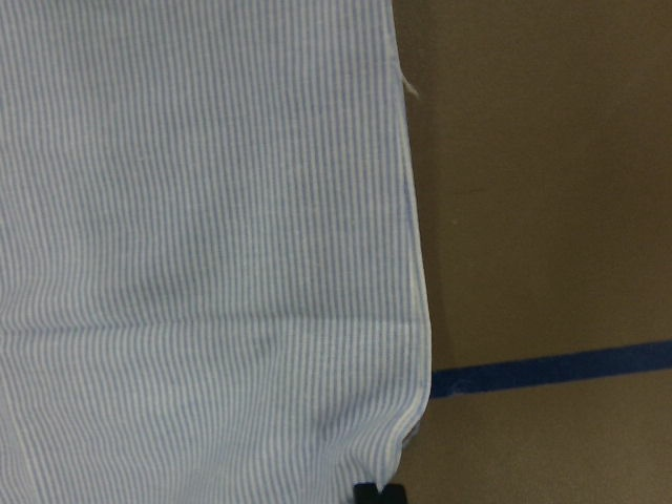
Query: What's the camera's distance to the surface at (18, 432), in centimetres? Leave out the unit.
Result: 18.4
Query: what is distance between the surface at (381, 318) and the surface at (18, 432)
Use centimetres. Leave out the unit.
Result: 14.5
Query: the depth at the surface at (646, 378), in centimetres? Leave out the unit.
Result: 16.3
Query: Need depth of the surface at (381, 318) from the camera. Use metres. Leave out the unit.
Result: 0.163
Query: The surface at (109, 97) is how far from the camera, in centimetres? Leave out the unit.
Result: 16.4
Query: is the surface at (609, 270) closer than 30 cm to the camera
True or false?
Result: true
